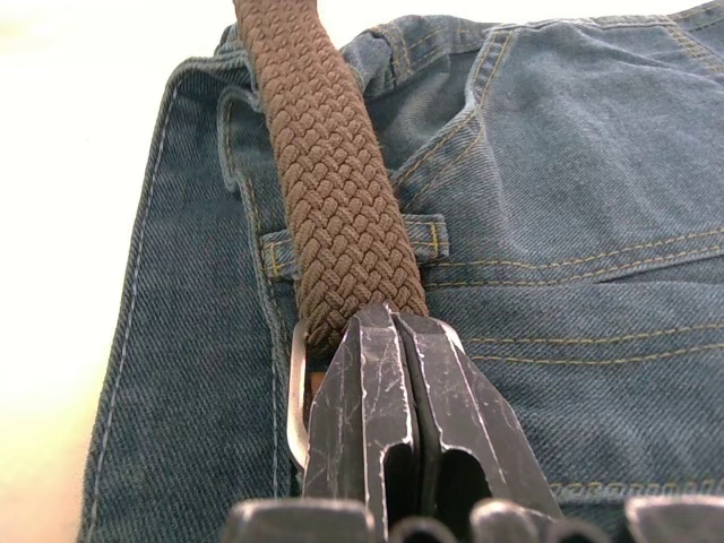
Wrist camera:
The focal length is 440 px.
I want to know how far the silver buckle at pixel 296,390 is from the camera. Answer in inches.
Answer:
3.7
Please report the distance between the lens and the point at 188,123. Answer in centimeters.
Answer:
15.7
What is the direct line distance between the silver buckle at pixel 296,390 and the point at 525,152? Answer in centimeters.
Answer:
12.5
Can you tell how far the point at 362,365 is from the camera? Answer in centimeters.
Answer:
6.7
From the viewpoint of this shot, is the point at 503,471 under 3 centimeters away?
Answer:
no
